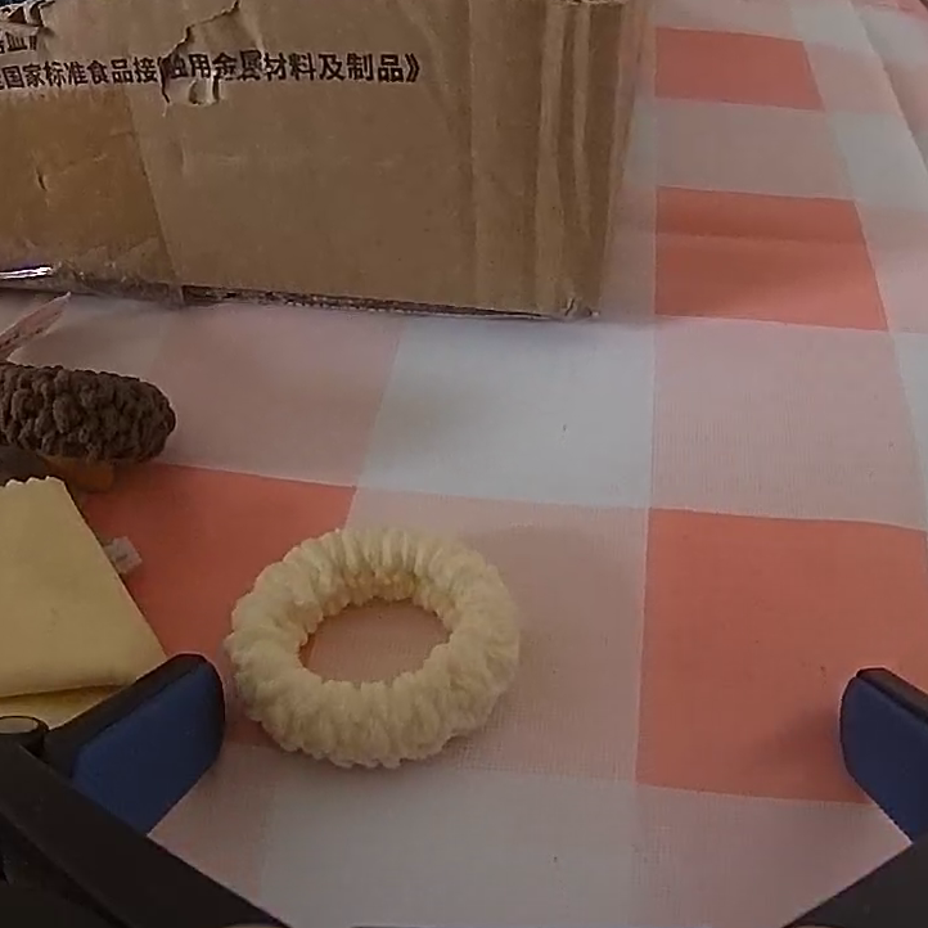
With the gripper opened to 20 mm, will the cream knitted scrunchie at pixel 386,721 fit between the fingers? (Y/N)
N.

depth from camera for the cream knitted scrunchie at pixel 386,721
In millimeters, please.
141

